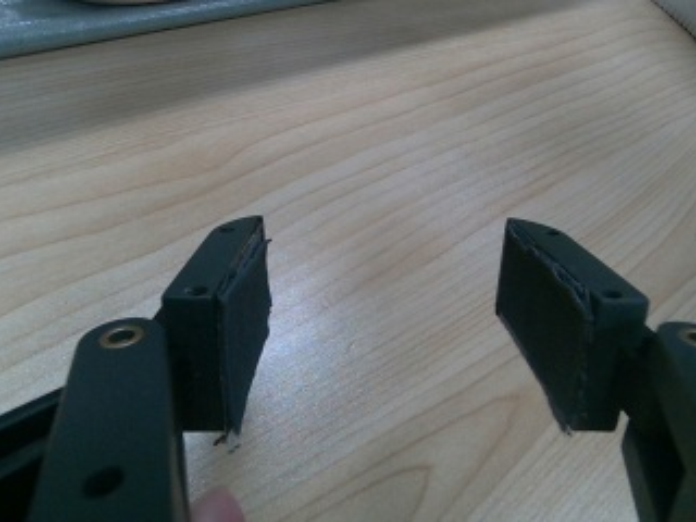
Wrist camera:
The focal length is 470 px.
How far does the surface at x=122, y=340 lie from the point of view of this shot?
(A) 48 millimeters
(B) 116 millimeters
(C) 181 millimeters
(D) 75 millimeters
D

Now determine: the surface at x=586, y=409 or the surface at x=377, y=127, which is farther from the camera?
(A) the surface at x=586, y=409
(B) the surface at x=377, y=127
B

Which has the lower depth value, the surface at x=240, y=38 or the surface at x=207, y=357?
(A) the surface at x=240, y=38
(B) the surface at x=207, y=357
B

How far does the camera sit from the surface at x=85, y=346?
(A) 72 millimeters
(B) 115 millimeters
A

